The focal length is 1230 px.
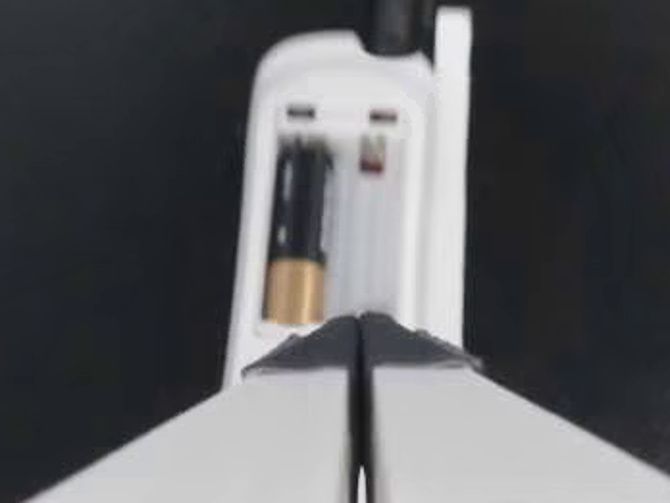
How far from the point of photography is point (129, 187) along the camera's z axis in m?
0.314

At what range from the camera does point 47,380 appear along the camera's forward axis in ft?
0.957

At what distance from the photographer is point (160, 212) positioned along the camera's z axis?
0.311 meters

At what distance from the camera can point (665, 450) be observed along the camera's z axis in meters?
0.281

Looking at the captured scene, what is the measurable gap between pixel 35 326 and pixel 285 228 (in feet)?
0.218

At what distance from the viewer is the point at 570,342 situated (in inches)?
11.53

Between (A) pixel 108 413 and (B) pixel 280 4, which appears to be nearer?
(A) pixel 108 413

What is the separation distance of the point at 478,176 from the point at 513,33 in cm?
4.5

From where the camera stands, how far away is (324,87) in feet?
0.981

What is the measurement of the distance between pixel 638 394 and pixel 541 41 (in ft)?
0.332

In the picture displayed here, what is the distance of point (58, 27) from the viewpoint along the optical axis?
33.6 centimetres

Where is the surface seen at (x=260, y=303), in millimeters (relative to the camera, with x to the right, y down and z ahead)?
(-17, 12, 277)

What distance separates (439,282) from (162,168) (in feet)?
0.255

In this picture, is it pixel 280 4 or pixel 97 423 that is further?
pixel 280 4

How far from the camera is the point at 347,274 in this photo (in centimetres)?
28.6

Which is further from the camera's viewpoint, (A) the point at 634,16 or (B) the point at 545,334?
(A) the point at 634,16

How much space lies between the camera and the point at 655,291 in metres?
0.298

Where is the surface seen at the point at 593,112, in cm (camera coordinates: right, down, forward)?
(6.8, -3.6, 32.0)

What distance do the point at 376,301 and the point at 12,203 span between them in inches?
3.88

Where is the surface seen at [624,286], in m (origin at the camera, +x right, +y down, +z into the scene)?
(0.071, 0.008, 0.299)

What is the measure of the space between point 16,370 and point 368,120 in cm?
10.3
